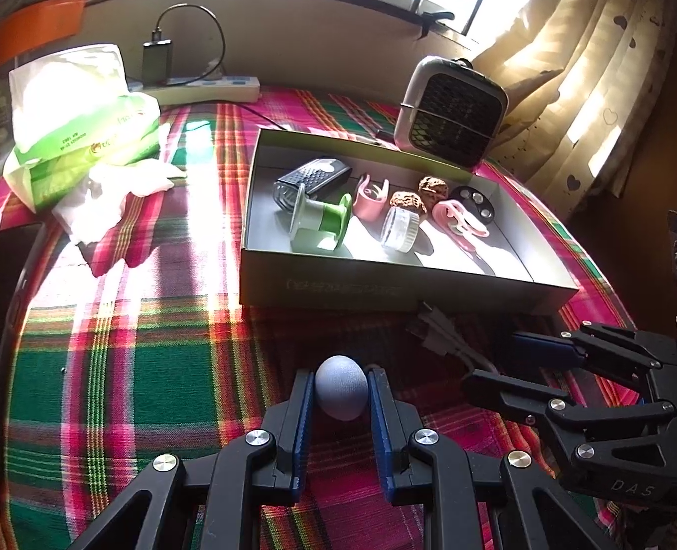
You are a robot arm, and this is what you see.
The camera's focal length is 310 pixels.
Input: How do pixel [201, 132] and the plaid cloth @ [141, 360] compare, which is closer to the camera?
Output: the plaid cloth @ [141, 360]
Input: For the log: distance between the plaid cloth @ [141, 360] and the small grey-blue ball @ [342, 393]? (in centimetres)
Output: 8.9 centimeters
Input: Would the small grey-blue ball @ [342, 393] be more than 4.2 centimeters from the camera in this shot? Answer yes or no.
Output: yes
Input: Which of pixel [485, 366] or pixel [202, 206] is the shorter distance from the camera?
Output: pixel [485, 366]
